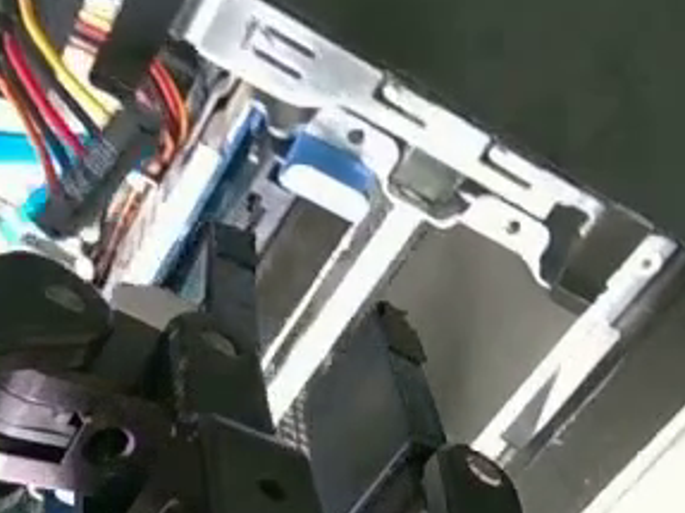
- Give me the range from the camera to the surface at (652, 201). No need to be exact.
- 0.17 m
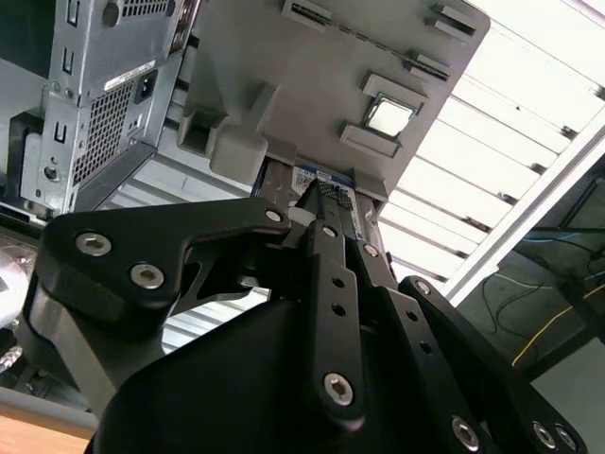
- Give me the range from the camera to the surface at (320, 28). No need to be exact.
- 0.29 m
